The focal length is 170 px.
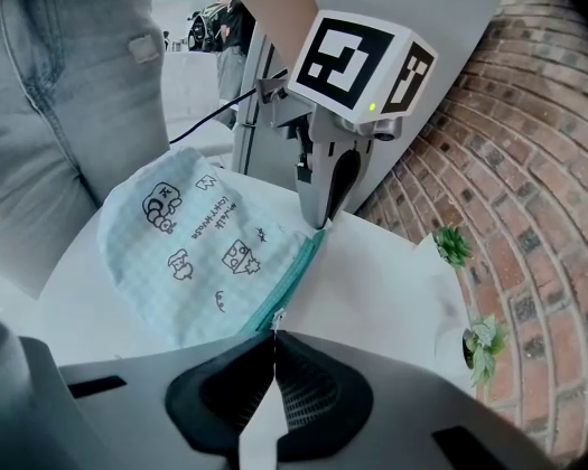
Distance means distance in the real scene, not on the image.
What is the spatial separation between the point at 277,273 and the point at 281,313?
33 mm

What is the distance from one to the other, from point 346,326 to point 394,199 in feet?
1.980

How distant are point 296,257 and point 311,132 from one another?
0.332 feet

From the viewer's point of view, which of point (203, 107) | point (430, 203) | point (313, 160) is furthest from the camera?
point (203, 107)

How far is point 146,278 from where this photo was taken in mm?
94

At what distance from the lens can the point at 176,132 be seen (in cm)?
82.9

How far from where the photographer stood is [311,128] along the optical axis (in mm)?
108

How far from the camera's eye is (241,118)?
44.8 cm

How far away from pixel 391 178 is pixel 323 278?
2.202 ft

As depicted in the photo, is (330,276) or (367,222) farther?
(367,222)

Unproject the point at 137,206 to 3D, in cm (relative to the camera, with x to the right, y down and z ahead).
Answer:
(-11.6, -2.4, 9.6)

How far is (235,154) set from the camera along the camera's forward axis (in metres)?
0.549

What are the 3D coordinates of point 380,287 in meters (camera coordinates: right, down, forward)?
(0.105, 0.061, 0.189)

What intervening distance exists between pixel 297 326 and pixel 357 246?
0.134 m

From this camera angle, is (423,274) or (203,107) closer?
(423,274)

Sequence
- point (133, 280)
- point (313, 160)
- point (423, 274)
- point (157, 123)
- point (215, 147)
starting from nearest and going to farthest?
point (133, 280)
point (313, 160)
point (157, 123)
point (423, 274)
point (215, 147)

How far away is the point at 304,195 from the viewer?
175 millimetres

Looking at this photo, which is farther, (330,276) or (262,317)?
(330,276)

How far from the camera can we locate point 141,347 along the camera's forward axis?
0.071 metres

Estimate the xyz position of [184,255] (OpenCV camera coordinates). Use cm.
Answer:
(-8.3, 1.5, 11.1)

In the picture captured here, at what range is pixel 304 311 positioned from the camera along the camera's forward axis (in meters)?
0.139

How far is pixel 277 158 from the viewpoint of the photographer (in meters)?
0.566

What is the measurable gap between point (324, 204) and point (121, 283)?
19.3 cm
